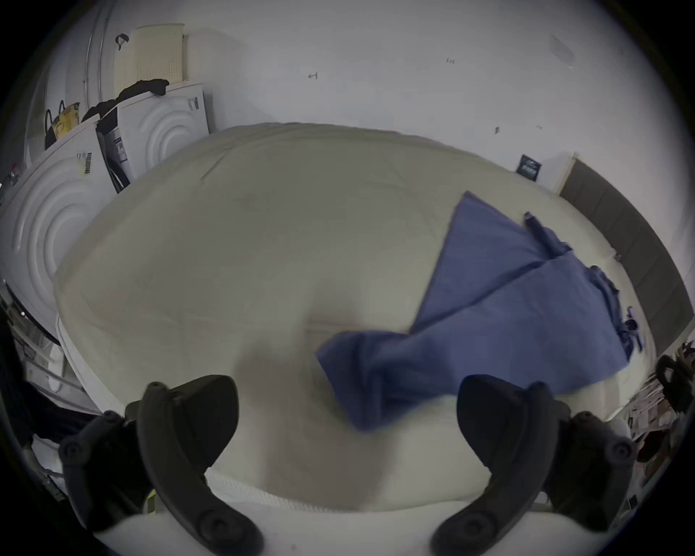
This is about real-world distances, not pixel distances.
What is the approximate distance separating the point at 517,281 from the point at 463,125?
3.391 ft

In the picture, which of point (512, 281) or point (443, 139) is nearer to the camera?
point (512, 281)

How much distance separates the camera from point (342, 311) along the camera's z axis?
158 mm

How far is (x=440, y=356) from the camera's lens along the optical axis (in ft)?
0.431

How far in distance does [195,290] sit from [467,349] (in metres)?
0.248

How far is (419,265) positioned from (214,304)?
0.631 feet

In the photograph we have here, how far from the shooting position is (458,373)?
0.125 meters

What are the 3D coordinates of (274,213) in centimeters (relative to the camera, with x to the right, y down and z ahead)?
(-9.1, -8.2, 23.8)

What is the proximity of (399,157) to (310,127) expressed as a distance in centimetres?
38.3

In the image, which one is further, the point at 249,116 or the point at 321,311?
the point at 249,116

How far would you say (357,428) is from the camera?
0.105 metres

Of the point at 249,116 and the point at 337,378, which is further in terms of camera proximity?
the point at 249,116

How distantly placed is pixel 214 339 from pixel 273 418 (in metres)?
0.078

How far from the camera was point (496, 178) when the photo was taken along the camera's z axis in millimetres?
367

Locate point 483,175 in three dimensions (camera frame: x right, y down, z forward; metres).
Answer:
(0.311, -0.237, 0.365)

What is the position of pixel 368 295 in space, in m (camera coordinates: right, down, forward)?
(0.017, 0.014, 0.167)

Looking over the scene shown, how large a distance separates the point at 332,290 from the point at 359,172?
236 millimetres

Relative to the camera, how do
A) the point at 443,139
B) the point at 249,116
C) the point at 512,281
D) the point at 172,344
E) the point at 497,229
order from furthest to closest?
1. the point at 249,116
2. the point at 443,139
3. the point at 497,229
4. the point at 512,281
5. the point at 172,344

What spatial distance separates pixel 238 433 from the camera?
97 mm

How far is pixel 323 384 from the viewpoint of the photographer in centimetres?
12.3

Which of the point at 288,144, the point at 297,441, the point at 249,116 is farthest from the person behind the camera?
the point at 249,116

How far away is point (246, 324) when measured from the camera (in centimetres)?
14.8

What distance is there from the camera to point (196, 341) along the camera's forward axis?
0.135 metres
